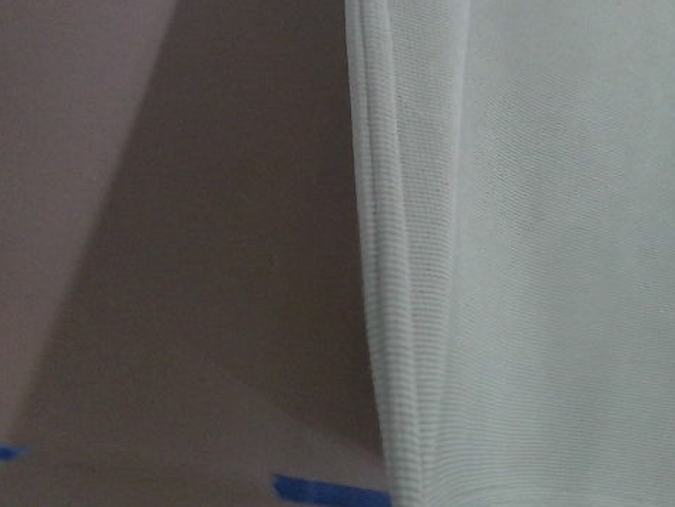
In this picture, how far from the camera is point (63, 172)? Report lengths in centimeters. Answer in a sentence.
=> The depth is 25cm.
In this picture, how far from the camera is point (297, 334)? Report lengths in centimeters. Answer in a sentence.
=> The depth is 28cm.
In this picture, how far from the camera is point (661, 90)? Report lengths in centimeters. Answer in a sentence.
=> The depth is 39cm.
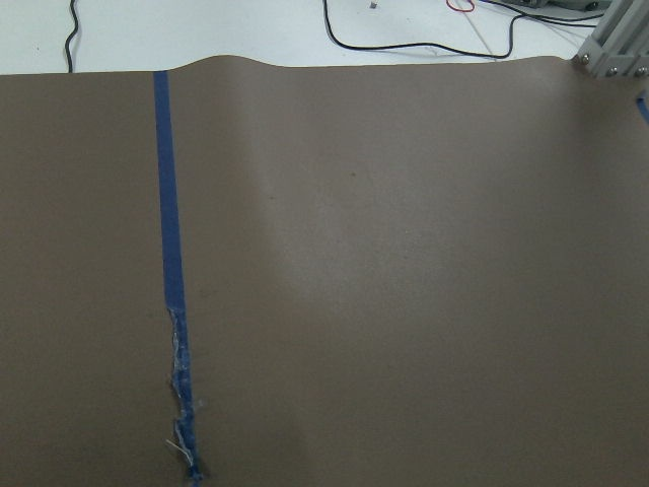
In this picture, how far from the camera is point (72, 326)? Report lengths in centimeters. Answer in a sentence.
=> The depth is 24cm.
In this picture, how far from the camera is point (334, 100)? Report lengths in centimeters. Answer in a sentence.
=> The depth is 36cm.
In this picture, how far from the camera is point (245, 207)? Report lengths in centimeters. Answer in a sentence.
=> The depth is 29cm.
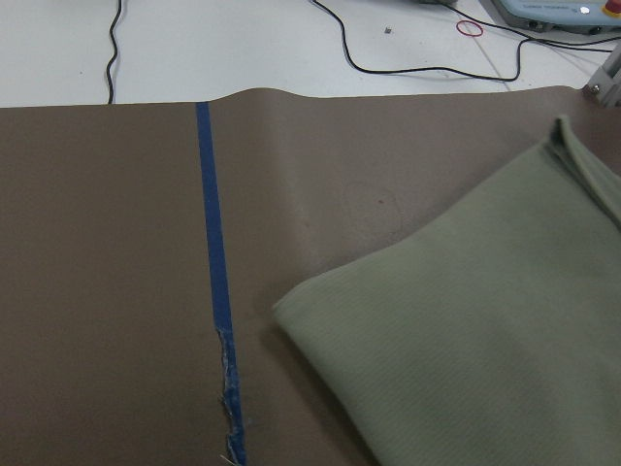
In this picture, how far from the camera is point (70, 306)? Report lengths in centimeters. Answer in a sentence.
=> The depth is 26cm.
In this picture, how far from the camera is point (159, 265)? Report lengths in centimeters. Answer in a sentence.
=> The depth is 28cm.
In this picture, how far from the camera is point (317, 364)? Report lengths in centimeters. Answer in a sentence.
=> The depth is 26cm.
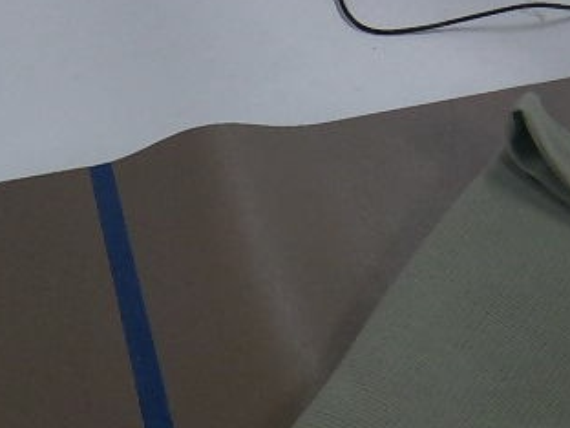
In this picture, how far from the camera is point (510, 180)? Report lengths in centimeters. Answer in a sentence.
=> The depth is 38cm.
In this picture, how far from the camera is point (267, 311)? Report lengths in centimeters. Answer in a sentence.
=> The depth is 33cm.
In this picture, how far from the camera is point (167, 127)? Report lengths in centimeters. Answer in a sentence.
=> The depth is 54cm.
